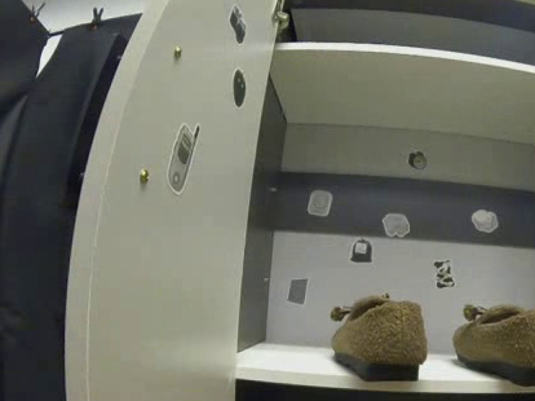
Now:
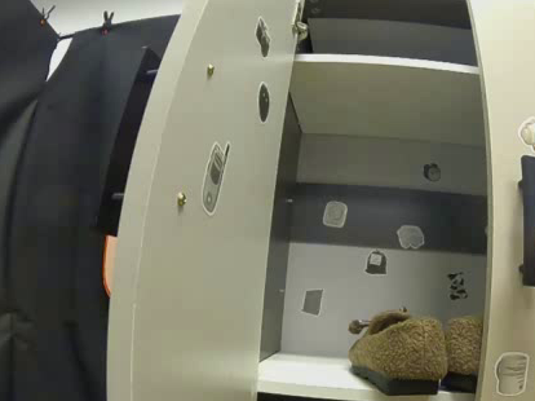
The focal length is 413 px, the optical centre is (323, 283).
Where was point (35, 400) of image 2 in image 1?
[25, 394]
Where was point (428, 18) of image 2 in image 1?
[415, 8]
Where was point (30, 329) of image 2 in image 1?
[20, 323]
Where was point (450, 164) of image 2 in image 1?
[435, 152]
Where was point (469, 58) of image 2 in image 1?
[452, 45]
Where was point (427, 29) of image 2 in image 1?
[414, 18]
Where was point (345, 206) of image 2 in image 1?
[330, 195]
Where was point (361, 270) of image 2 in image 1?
[346, 259]
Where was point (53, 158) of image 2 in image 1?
[43, 153]
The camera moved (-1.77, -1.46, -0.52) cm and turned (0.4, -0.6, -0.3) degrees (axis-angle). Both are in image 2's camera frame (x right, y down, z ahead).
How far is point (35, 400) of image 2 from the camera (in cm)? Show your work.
In image 1: (25, 394)
Lens distortion: too large to triangulate
Depth ≈ 81.9 cm
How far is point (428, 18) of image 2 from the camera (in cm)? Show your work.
In image 1: (415, 8)
Lens distortion: too large to triangulate
Depth ≈ 51.8 cm
